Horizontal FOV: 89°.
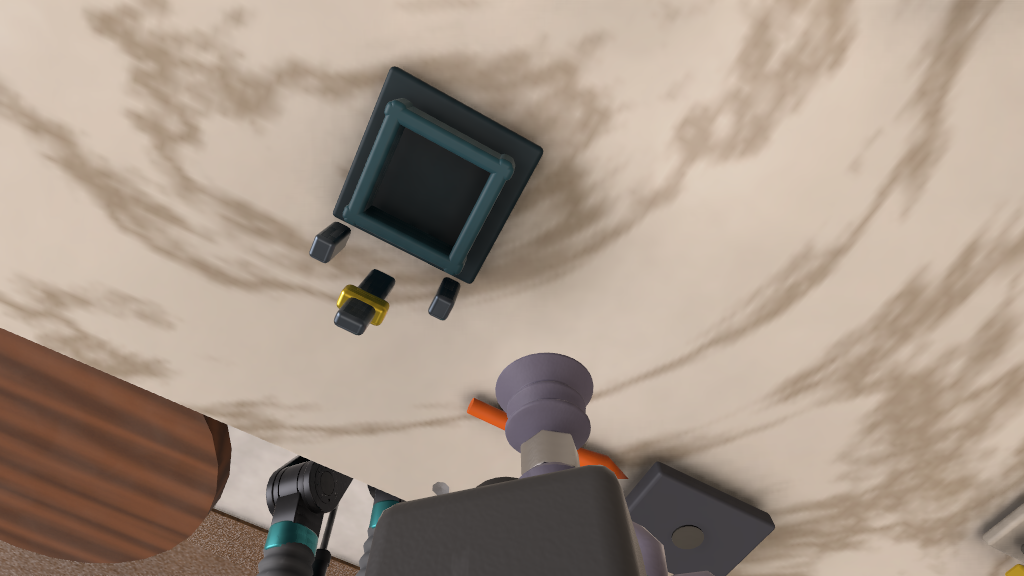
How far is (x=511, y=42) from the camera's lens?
0.636ft

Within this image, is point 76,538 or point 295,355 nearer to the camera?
point 295,355

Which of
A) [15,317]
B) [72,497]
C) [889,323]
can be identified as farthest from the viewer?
[72,497]

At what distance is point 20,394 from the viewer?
0.498 m

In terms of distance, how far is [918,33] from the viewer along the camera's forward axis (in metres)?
0.186

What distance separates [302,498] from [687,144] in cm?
92.6

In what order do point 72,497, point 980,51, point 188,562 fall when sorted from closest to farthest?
point 980,51 → point 72,497 → point 188,562

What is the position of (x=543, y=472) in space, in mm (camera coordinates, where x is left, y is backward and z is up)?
(-6, -104, -37)

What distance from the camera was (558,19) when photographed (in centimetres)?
19.0

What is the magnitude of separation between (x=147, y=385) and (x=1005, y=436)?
0.423 m

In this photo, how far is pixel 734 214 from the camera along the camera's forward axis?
215 mm

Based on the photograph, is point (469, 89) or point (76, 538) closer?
point (469, 89)

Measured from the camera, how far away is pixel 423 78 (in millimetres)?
200

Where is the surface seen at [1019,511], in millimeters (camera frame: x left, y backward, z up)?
(-254, -261, -112)

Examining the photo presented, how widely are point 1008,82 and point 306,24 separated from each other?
26.0 centimetres

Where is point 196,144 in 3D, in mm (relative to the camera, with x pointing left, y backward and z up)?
(130, -215, 59)

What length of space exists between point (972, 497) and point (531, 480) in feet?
1.047

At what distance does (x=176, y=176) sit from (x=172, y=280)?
5.0 cm

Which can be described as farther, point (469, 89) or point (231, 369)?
point (231, 369)

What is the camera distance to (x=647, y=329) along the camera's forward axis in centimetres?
23.8

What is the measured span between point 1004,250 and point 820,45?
119 millimetres

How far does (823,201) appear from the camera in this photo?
0.211 metres

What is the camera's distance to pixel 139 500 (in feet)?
1.790
